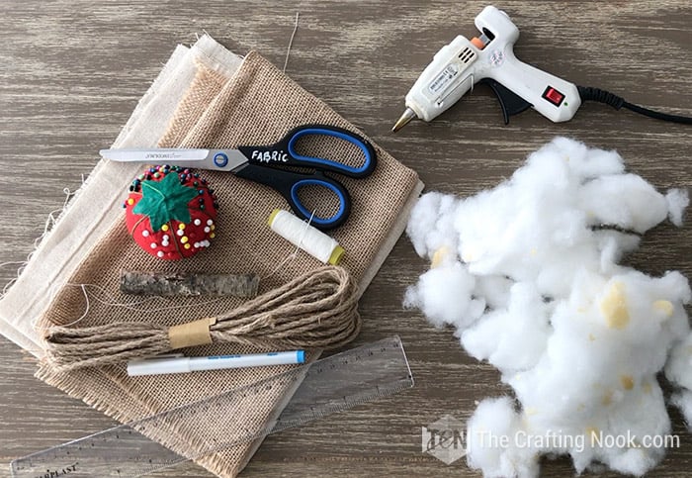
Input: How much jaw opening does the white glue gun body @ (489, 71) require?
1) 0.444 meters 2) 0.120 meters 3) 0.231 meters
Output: 2) 0.120 meters
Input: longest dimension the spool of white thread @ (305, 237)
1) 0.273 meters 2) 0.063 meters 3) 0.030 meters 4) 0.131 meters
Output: 2) 0.063 meters
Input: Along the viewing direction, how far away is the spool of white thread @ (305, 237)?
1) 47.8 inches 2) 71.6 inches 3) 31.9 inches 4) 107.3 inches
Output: 3) 31.9 inches
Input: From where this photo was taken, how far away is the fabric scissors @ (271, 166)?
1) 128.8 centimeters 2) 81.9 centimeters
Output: 2) 81.9 centimeters
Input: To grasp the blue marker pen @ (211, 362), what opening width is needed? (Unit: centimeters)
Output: 0.9 centimeters.
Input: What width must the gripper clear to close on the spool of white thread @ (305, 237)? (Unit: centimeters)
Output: 1.9 centimeters.
